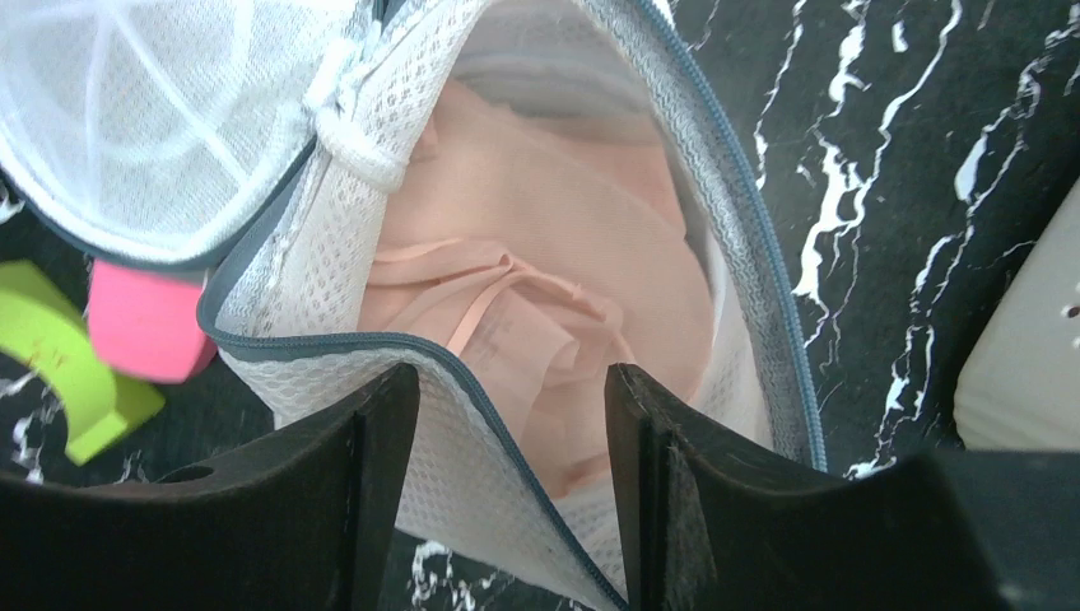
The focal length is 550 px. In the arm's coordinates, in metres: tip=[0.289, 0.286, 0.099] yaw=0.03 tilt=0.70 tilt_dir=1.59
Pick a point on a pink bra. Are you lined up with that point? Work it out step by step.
Pink bra: at (538, 270)
Going straight down, the gripper lands at: (513, 322)
Offset right in the picture ≈ 0.010 m
Offset up in the picture ≈ 0.021 m
Picture right, in the arm's axes = (cos(yaw), sin(yaw)) = (cos(0.03), sin(0.03)) = (1.000, 0.030)
Picture up, in the arm's axes = (-sin(yaw), cos(yaw)) = (-0.030, 1.000)
Move = offset right · picture right + offset up · picture up = 0.010 · (1.000, 0.030) + 0.021 · (-0.030, 1.000) = (0.009, 0.021) m
New position = tip + move = (0.289, 0.286) + (0.009, 0.021) = (0.298, 0.307) m
Distance to move = √(0.009² + 0.021²) = 0.023 m
Lined up (within 0.02 m)? 0.023 ≥ 0.02, so no
